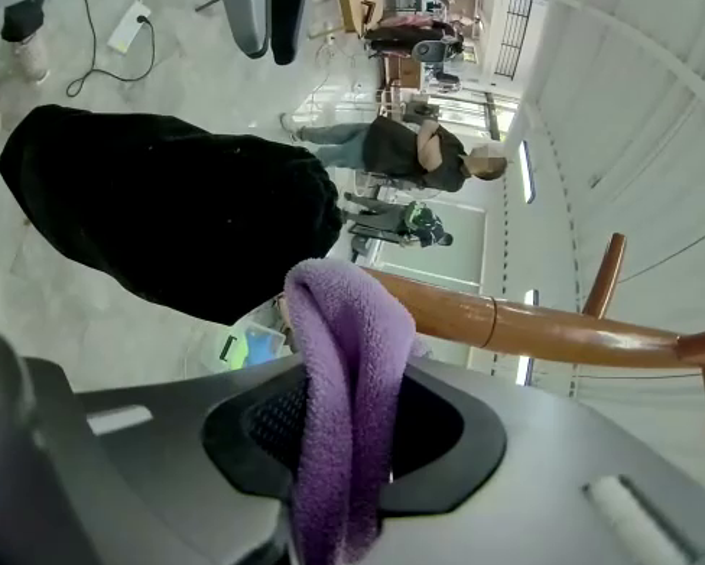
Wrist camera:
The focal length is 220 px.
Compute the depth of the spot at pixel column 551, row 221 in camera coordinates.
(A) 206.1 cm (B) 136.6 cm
A
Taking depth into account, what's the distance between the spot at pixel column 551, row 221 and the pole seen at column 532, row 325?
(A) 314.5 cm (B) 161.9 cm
A
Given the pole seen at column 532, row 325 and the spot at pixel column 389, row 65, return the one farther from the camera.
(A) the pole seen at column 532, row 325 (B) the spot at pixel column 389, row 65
B
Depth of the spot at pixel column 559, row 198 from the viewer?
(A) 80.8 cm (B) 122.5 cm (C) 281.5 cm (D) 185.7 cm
D
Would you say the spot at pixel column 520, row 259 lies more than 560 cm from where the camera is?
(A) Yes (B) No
B
